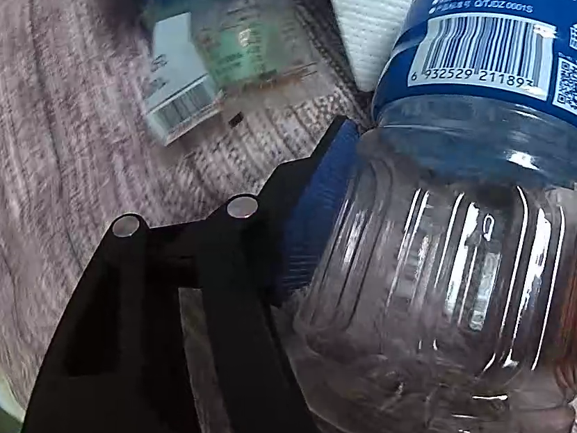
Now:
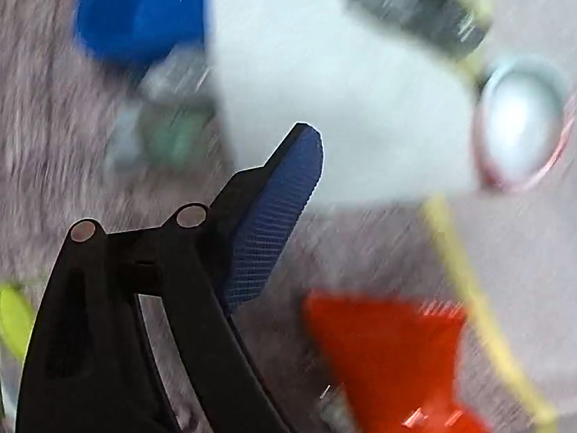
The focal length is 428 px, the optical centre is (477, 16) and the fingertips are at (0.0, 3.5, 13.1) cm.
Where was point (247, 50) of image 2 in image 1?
out of view
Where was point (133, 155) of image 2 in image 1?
[193, 81]
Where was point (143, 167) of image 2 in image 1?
[212, 94]
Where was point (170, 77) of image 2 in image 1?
out of view
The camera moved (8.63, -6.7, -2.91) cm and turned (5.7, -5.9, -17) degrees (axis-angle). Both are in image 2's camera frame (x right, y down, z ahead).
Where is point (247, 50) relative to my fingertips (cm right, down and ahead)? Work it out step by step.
In image 1: out of view, so can't triangulate
Depth: about 16.8 cm
Right of the camera: about -10.1 cm
Down from the camera: about 1.5 cm
Offset = (right, down, depth) - fingertips = (-10.1, 1.5, 16.8) - (0.0, 3.5, 13.1) = (-10.1, -2.0, 3.7) cm
Between the fingers? no
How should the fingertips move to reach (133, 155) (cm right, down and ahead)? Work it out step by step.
In image 1: (193, 81)
Lens distortion: too large to triangulate
Depth: about 15.6 cm
Right of the camera: about -17.4 cm
Down from the camera: about 7.1 cm
Offset = (right, down, depth) - fingertips = (-17.4, 7.1, 15.6) - (0.0, 3.5, 13.1) = (-17.4, 3.6, 2.5) cm
Between the fingers? no
